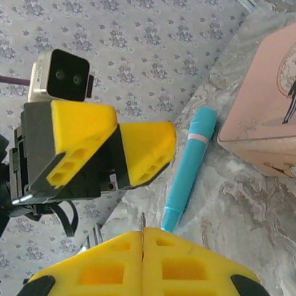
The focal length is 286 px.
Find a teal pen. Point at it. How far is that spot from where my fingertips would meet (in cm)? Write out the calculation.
Where the fingertips would meet: at (142, 244), depth ≈ 9.3 cm
Teal pen: at (189, 165), depth ≈ 49.6 cm
Ahead = object depth - fingertip depth = 49.6 - 9.3 = 40.3 cm
Right of the fingertips ≈ 8.6 cm
Down from the fingertips ≈ 1.5 cm
Straight-line distance = √(ahead² + right² + down²) = √(40.3² + 8.6² + 1.5²) = 41.2 cm
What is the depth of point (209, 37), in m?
0.75
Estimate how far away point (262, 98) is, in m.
0.32
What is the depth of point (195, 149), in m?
0.50
